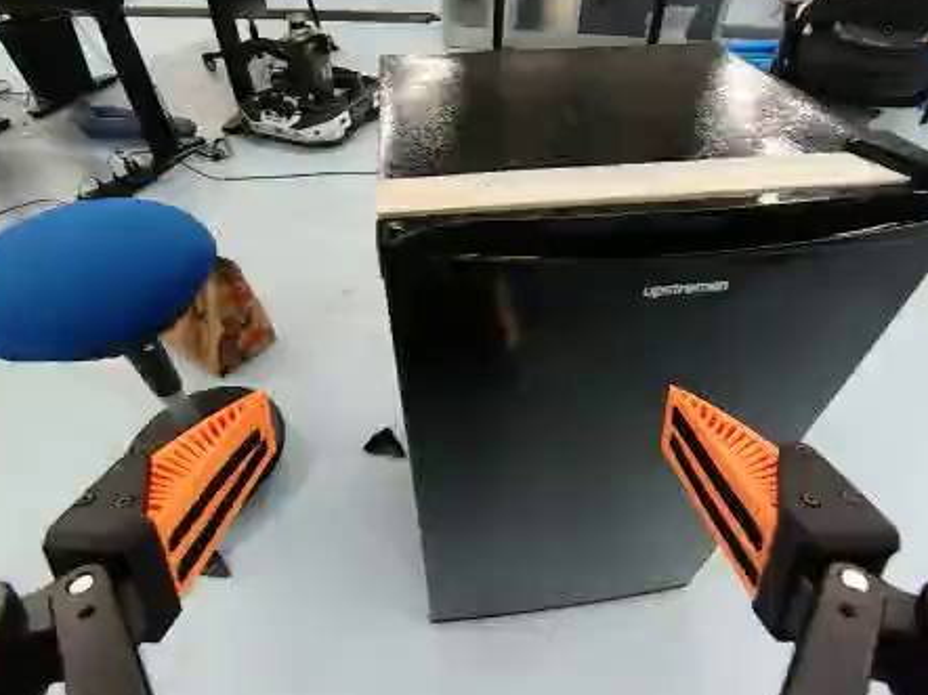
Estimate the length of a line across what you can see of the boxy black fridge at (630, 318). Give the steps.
Physical size ≈ 44.8 cm
Edge pixels: (393, 342), (913, 290)
Apparent size = √((913 - 393)² + (342 - 290)²) = 523 px
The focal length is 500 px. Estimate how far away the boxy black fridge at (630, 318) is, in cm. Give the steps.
Distance = focal length × physical size / apparent size = 500 × 44.8 / 523 = 42.8 cm
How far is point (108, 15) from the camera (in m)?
1.605
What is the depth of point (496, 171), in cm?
39.9
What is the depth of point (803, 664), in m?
0.089
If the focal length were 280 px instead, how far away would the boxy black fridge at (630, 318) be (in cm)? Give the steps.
Distance = focal length × physical size / apparent size = 280 × 44.8 / 523 = 24.0 cm
